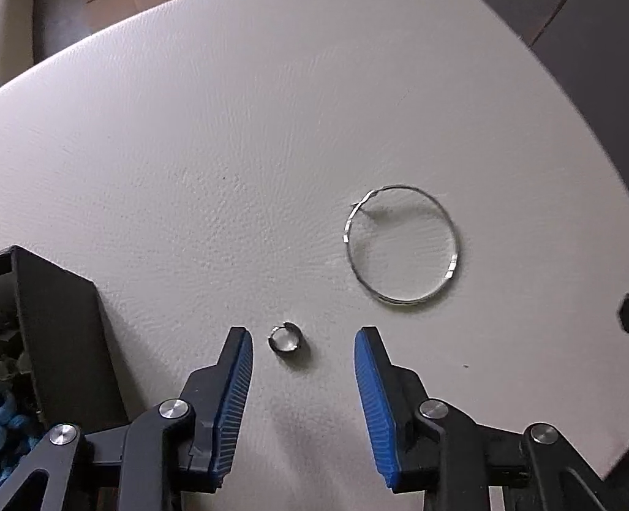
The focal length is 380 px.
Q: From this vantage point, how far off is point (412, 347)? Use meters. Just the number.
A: 0.146
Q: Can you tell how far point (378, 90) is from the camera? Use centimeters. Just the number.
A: 17.4
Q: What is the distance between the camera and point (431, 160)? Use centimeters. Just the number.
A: 16.7
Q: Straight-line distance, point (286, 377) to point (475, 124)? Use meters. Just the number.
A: 0.151
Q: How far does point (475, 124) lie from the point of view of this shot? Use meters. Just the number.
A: 0.175
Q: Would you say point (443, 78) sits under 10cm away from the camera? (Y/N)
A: N
